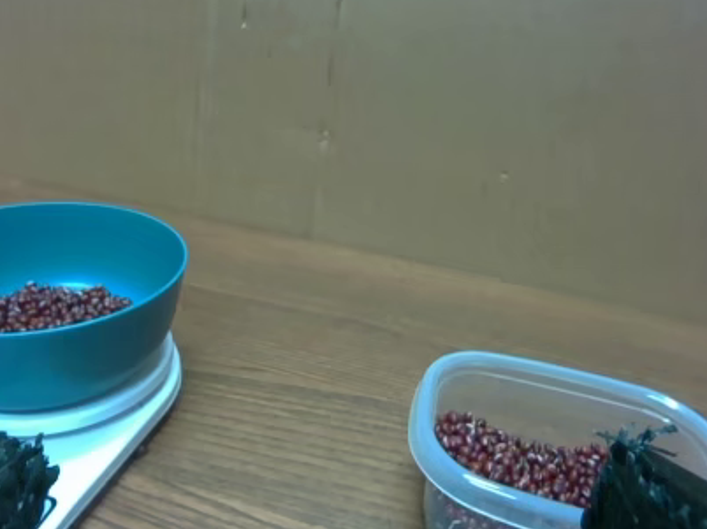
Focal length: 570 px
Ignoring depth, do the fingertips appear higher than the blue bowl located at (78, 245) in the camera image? No.
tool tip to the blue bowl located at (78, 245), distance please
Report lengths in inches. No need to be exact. 14 in.
